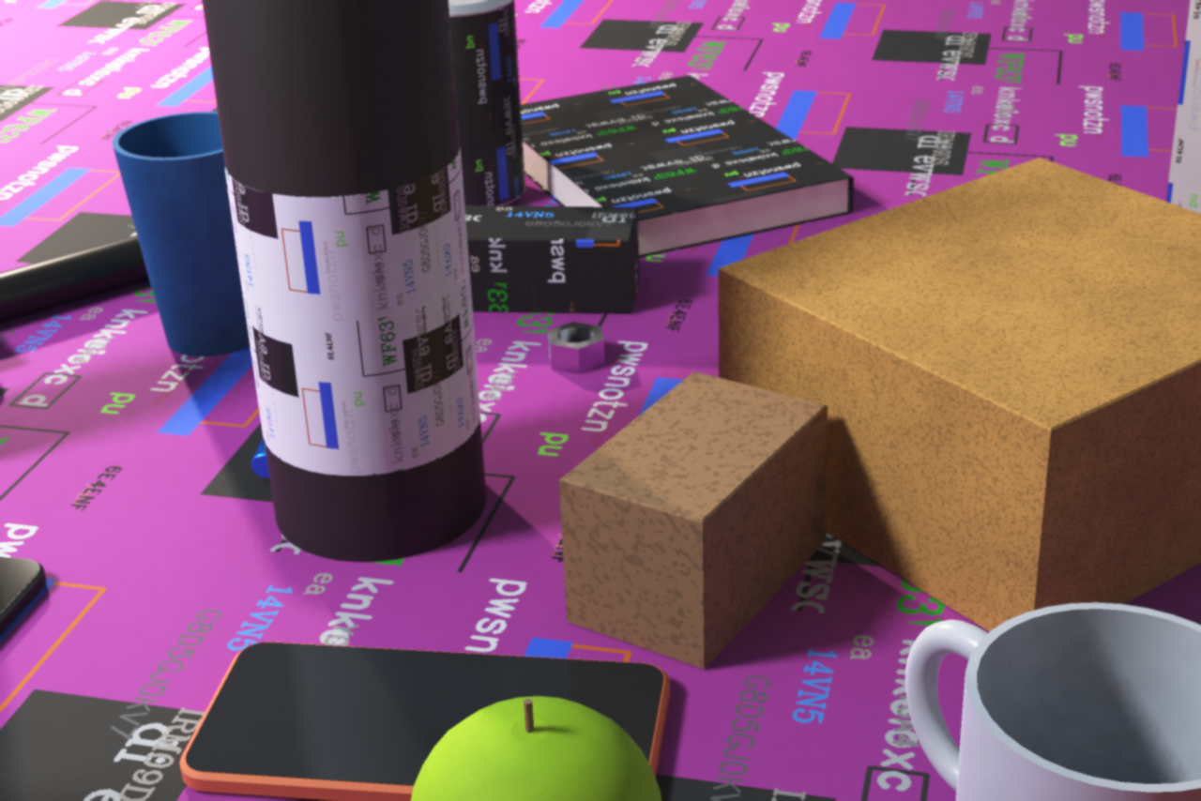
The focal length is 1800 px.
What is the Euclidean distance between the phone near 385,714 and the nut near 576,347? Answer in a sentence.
As the crow flies, the phone near 385,714 to the nut near 576,347 is 0.273 metres.
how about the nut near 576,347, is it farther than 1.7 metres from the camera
No
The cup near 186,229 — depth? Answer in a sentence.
The distance from the camera to the cup near 186,229 is 0.842 metres.
